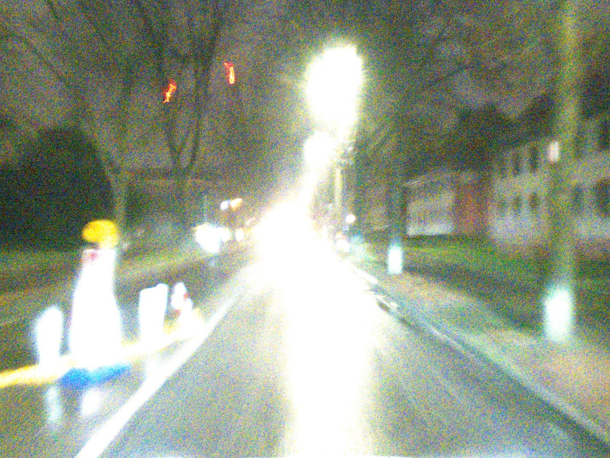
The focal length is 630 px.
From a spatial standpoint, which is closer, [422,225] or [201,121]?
[201,121]

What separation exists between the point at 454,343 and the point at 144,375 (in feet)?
13.2

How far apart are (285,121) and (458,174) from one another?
79.4ft

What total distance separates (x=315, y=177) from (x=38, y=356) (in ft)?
196

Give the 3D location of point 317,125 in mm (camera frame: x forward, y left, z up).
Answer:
(43917, -849, 6898)

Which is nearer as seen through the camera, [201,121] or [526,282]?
[526,282]

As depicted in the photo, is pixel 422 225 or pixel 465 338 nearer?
pixel 465 338

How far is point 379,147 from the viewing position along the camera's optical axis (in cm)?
2868

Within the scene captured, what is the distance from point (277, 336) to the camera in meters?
8.44

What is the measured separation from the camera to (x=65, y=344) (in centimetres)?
638

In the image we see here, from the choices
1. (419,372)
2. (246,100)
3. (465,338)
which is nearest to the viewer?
(419,372)

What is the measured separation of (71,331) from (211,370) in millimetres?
1488

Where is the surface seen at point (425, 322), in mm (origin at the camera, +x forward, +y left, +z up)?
(10025, -1931, -1426)

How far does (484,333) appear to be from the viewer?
816 centimetres

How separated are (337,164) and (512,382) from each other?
34.5 metres

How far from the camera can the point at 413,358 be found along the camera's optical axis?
733 cm

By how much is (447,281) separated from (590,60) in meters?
8.51

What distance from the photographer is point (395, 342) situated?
26.6 feet

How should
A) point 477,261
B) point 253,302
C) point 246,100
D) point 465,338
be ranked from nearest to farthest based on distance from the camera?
point 465,338, point 253,302, point 477,261, point 246,100

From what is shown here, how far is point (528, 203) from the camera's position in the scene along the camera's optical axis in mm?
40933

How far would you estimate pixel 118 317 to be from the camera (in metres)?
6.53

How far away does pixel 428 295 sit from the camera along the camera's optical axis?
12.3 m

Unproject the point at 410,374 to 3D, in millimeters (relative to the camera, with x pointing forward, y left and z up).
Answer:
(6588, -1112, -1462)
